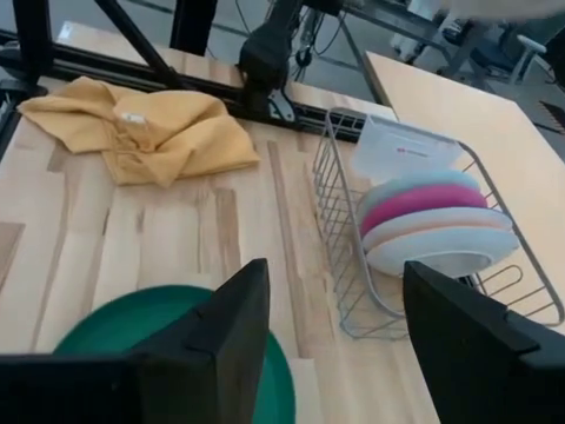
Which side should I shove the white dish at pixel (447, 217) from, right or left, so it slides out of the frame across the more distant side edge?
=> Right.
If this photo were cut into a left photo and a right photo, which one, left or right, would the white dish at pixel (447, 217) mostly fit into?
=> Right.
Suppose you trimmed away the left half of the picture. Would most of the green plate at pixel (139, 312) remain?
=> No.
